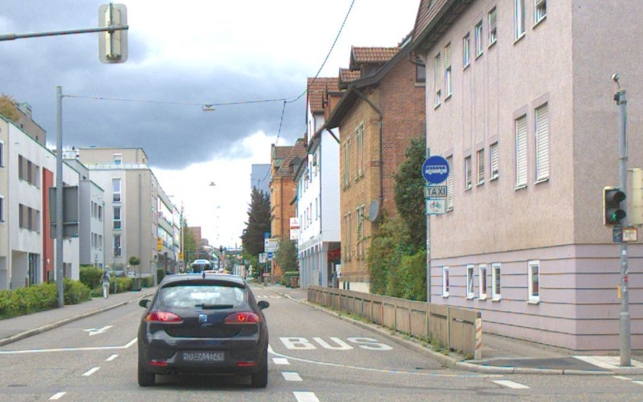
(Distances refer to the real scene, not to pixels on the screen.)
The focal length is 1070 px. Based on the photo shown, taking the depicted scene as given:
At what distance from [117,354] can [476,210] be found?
383 inches

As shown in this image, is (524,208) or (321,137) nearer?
(524,208)

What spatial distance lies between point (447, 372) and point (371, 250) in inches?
1000

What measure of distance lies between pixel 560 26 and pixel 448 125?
9392 millimetres

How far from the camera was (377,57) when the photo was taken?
46.6m

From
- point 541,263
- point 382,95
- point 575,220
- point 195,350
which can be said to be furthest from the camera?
point 382,95

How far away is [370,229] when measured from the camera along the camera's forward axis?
4369cm

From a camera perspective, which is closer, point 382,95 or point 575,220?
point 575,220

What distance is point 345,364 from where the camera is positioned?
18325 mm

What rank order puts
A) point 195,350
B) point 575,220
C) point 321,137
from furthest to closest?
point 321,137 > point 575,220 > point 195,350

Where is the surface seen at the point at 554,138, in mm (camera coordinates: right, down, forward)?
(4223, -1077, 19874)

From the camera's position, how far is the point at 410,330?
2480 cm

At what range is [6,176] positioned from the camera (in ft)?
191

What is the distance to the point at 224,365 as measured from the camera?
1294cm

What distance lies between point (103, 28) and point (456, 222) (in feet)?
38.8

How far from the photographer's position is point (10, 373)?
53.9 feet

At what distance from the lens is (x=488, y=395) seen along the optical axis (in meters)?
13.6

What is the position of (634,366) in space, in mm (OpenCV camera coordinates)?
(4933, 2490, 17117)

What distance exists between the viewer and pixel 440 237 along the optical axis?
3008 centimetres

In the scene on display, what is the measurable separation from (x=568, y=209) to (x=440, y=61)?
39.2ft

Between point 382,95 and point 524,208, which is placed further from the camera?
point 382,95

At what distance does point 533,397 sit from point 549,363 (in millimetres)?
4240

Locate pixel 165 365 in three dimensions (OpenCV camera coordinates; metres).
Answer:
(-1.92, 1.93, 12.95)
